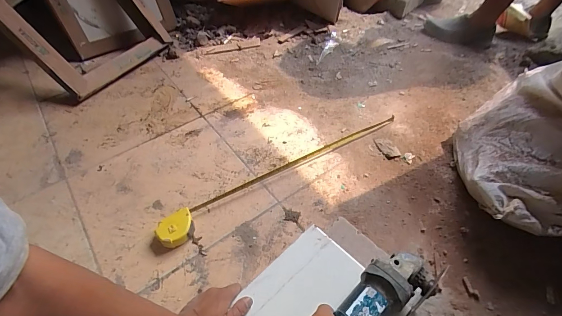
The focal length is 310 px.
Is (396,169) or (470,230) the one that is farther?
(396,169)

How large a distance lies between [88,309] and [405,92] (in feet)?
3.22

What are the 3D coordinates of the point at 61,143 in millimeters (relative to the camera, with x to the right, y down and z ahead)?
(-627, -41, 889)

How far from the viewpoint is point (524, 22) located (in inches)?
47.60

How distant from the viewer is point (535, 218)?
578mm

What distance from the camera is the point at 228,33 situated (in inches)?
48.21

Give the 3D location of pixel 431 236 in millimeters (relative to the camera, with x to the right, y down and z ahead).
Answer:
(332, 173, 685)

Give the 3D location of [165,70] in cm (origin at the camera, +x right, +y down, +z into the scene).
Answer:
(-41.6, -31.5, 111.5)

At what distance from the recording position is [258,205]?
74.6 cm

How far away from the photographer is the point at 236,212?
73.7 cm

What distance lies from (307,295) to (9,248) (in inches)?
16.19

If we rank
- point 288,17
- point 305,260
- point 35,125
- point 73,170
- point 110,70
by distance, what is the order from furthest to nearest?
point 288,17, point 110,70, point 35,125, point 73,170, point 305,260

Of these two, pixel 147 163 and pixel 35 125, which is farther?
pixel 35 125

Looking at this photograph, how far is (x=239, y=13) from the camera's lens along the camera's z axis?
1304 mm

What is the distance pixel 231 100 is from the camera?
1.01 m

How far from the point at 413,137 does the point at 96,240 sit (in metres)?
0.83

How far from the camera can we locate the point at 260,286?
54.1 cm

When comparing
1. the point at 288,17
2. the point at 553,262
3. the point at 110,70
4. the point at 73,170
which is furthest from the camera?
the point at 288,17

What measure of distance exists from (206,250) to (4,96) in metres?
0.94

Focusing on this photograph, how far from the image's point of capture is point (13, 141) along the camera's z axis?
887 millimetres

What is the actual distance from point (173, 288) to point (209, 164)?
0.32 meters

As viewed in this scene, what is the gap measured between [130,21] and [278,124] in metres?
0.70

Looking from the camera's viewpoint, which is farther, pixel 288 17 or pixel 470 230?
pixel 288 17
